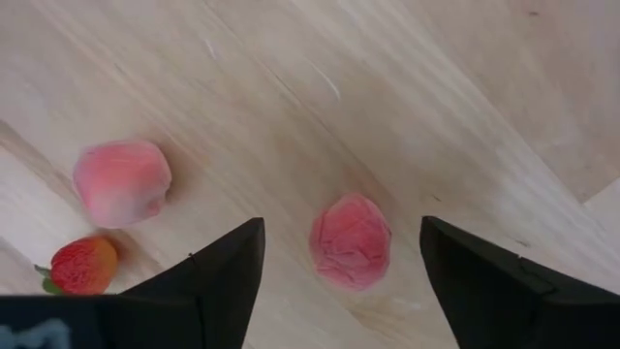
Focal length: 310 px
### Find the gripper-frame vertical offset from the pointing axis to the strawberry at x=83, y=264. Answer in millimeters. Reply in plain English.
In the tool frame, the vertical correction needed to align with the strawberry at x=83, y=264 is 21 millimeters down.

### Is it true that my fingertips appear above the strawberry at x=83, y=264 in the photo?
Yes.

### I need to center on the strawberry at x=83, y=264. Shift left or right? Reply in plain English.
To line up with the strawberry at x=83, y=264, the gripper must shift left.

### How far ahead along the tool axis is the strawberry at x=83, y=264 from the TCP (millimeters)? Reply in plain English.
Moving straight along its axis, the tool tip reaches the level of the strawberry at x=83, y=264 after 8 millimeters.

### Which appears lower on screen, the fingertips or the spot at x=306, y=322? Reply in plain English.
In the image, the spot at x=306, y=322 appears lower than the fingertips.

